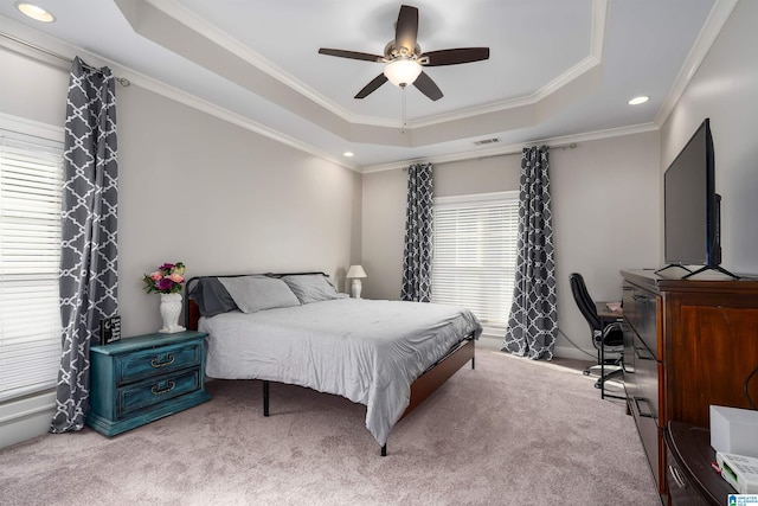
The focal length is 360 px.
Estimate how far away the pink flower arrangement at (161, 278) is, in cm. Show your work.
Edge pixels: (142, 279), (184, 279)
Real span ≈ 36.0 cm
Apparent span = 184 - 142 = 42 px
Depth = focal length · real span / apparent span = 360 · 36.0 / 42 = 308.6 cm
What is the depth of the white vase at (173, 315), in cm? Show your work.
Edge pixels: (169, 293), (172, 333)
Real span ≈ 34.9 cm
Apparent span = √((172 - 169)² + (333 - 293)²) = 40 px
Depth = focal length · real span / apparent span = 360 · 34.9 / 40 = 314.1 cm
